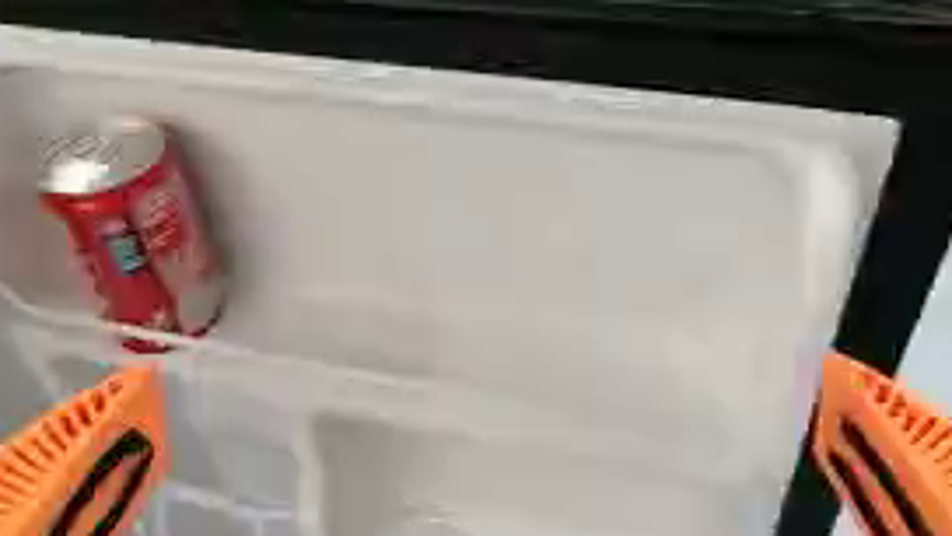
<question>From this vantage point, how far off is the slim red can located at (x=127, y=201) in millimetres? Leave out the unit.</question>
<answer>350</answer>
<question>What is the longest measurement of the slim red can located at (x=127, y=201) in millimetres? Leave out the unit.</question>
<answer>105</answer>
